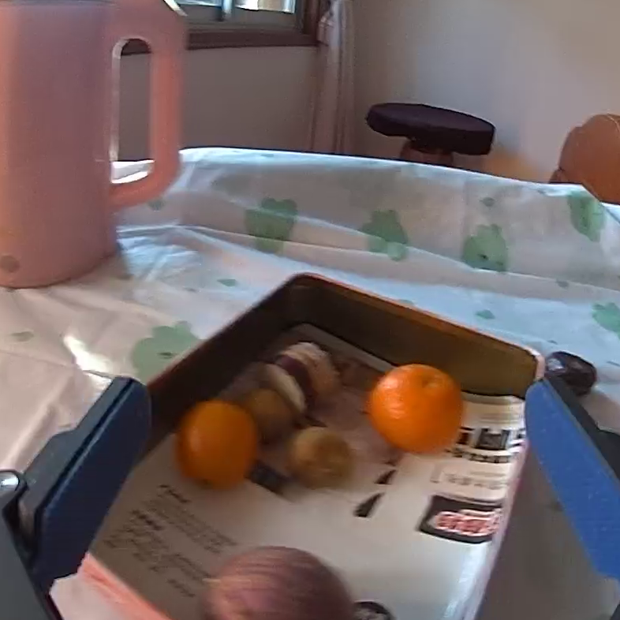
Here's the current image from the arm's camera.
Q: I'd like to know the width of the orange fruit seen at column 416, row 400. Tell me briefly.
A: 4.5 cm
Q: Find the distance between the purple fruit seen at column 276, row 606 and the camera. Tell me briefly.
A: 10.5 cm.
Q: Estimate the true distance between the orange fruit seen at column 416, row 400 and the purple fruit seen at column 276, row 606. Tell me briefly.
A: That's roughly 12.3 cm.
